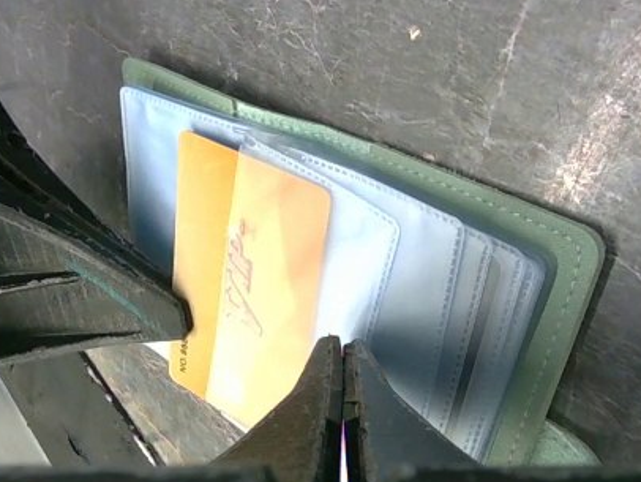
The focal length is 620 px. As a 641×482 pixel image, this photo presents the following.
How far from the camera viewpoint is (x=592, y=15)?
0.105m

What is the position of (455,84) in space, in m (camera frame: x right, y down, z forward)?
(0.028, -0.032, 0.127)

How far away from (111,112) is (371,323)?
0.144 meters

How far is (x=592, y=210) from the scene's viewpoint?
0.111 m

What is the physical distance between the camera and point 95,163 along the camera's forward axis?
0.255m

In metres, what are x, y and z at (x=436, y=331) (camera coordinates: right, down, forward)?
(0.026, 0.020, 0.134)

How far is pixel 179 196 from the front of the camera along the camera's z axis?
0.183 metres

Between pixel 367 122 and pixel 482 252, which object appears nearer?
pixel 482 252

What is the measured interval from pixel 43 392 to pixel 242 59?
0.272m

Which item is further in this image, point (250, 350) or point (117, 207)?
point (117, 207)

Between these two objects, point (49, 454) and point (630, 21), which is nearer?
point (630, 21)

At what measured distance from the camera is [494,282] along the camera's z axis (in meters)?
0.121

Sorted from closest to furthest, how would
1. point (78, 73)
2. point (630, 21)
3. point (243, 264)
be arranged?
point (630, 21), point (243, 264), point (78, 73)

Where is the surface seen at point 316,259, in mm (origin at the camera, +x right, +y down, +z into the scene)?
(-1, 5, 154)

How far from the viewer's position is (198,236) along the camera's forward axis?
182mm

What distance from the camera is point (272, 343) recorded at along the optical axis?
0.173 meters

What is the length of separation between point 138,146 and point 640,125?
14.7cm

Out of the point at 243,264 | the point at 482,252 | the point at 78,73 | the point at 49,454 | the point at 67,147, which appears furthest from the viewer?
the point at 49,454

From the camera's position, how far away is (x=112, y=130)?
239mm

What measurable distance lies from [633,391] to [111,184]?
204 mm

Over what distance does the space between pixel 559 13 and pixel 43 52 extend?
22.9 cm

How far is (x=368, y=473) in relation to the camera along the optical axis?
0.072 m

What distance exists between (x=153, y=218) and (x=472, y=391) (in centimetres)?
12.0
